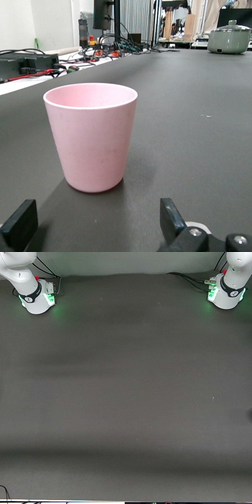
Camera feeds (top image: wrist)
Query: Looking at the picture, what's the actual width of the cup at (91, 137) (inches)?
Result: About 2.5in.
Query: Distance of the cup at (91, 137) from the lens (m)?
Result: It's roughly 0.152m from the lens.
